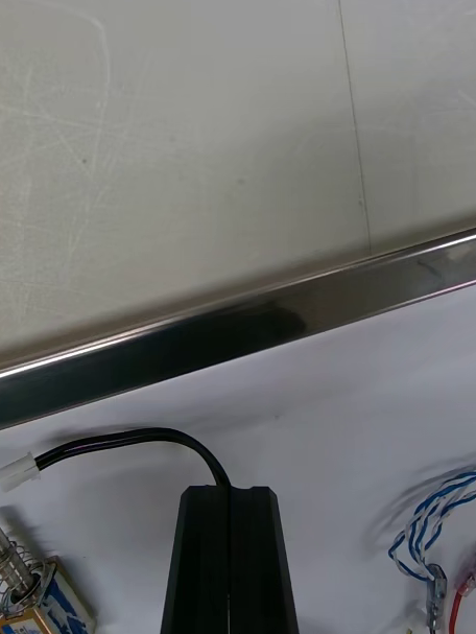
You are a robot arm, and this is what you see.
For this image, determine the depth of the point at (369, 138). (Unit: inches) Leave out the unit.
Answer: 4.1
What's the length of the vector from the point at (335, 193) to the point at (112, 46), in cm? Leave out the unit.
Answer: 6.3
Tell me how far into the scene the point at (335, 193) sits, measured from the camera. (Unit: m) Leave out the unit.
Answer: 0.107
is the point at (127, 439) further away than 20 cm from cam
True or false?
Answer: false
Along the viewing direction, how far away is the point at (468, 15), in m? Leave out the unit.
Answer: 0.100
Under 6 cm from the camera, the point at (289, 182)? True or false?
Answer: false
